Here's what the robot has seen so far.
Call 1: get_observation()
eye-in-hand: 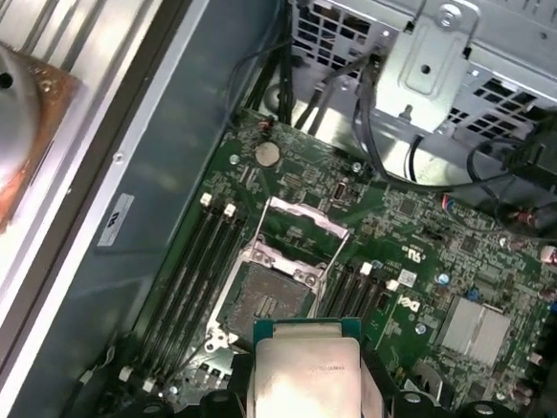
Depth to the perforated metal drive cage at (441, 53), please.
approximately 0.236 metres
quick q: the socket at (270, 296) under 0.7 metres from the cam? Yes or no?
yes
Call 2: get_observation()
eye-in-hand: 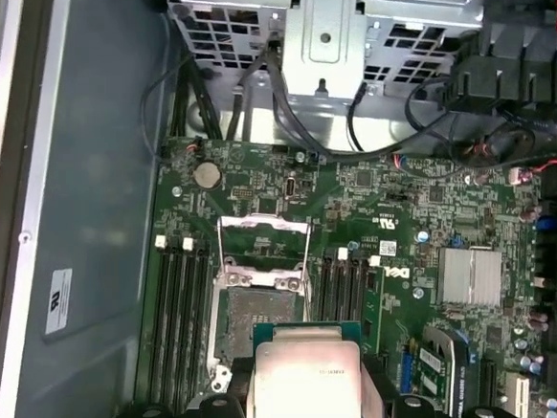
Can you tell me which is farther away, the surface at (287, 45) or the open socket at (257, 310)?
the open socket at (257, 310)
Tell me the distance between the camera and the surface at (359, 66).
approximately 0.224 metres
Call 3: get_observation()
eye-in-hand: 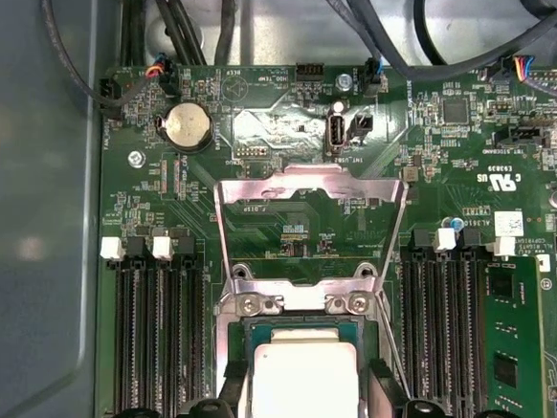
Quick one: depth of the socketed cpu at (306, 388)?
approximately 0.148 metres
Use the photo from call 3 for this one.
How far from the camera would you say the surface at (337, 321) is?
approximately 0.158 metres
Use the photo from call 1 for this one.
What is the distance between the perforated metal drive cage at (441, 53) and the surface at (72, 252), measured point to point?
approximately 0.234 metres
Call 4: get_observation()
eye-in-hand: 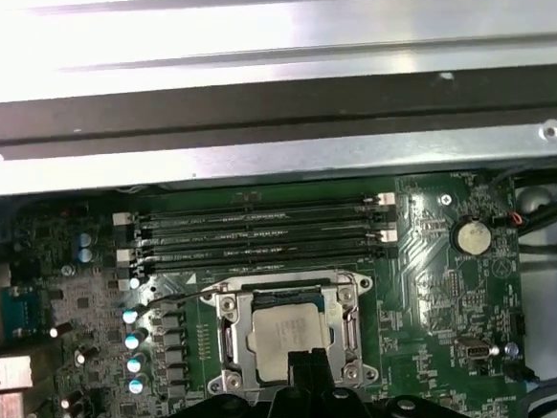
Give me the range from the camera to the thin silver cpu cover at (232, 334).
approximately 0.219 metres
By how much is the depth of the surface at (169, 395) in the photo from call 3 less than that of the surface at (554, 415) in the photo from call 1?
0.100 metres
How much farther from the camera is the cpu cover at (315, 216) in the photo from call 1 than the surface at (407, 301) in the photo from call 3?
0.093 metres
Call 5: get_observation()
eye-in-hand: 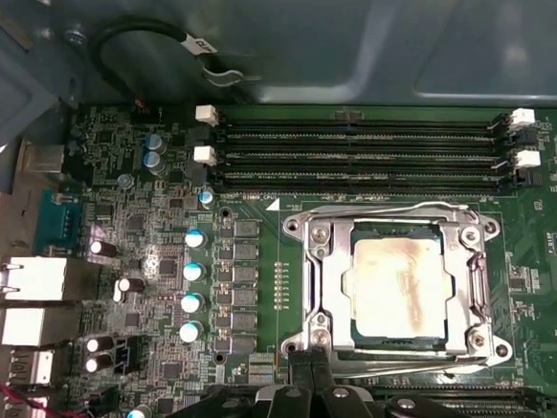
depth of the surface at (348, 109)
approximately 0.192 metres
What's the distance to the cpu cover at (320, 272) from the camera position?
approximately 0.170 metres
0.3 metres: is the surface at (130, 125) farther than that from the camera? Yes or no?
no
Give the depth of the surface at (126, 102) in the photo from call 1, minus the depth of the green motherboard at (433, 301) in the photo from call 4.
-0.060 metres
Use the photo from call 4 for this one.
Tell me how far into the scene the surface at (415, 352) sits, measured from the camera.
approximately 0.225 metres
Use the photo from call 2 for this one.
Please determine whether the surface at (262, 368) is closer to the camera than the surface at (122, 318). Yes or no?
yes
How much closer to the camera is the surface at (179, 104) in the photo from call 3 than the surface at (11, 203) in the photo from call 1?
0.157 metres
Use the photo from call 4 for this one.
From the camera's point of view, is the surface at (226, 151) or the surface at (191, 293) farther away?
the surface at (191, 293)
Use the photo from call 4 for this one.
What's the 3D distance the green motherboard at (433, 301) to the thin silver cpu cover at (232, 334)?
approximately 0.122 metres
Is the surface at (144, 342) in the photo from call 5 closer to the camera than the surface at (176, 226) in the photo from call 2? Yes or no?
yes
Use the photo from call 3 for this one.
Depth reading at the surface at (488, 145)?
approximately 0.174 metres
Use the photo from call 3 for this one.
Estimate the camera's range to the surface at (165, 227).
approximately 0.169 metres
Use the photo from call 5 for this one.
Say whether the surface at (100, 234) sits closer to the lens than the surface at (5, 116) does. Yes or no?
no
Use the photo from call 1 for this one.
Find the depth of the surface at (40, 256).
approximately 0.160 metres
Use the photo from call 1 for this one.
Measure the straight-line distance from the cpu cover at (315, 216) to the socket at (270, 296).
approximately 0.084 metres
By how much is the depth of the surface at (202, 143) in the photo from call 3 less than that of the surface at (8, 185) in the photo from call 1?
0.157 metres
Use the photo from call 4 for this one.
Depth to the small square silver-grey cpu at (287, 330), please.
approximately 0.217 metres
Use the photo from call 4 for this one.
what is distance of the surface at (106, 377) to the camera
approximately 0.226 metres
